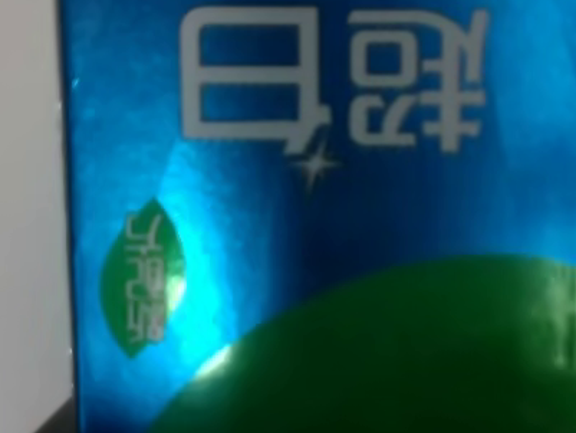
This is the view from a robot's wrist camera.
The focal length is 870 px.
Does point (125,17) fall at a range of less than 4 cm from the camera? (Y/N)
N

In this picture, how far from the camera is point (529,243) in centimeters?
about 8.5 cm

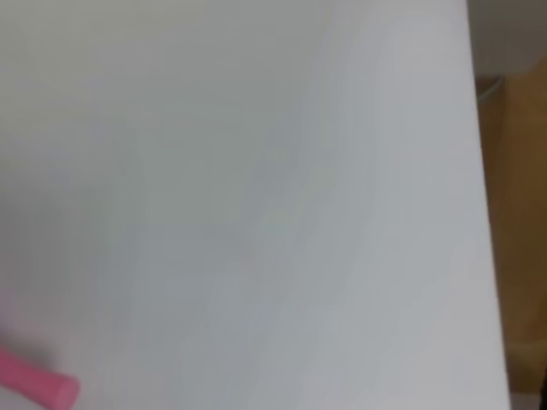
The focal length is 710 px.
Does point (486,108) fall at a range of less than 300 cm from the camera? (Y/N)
Y

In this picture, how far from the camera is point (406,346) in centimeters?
about 45.8 cm

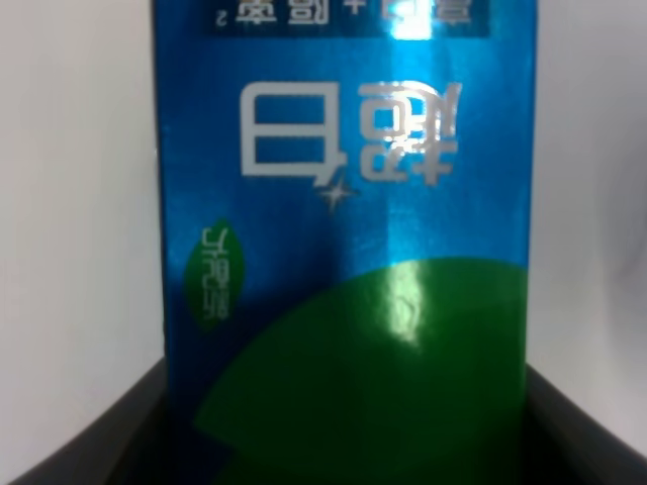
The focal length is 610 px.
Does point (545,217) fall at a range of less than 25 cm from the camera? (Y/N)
Y

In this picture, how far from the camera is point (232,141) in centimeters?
about 8.4 cm

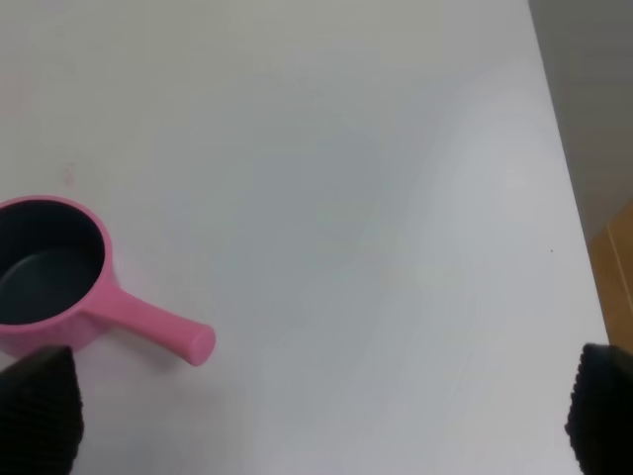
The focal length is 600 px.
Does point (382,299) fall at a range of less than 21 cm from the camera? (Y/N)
N

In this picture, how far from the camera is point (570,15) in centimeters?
about 73.2 cm

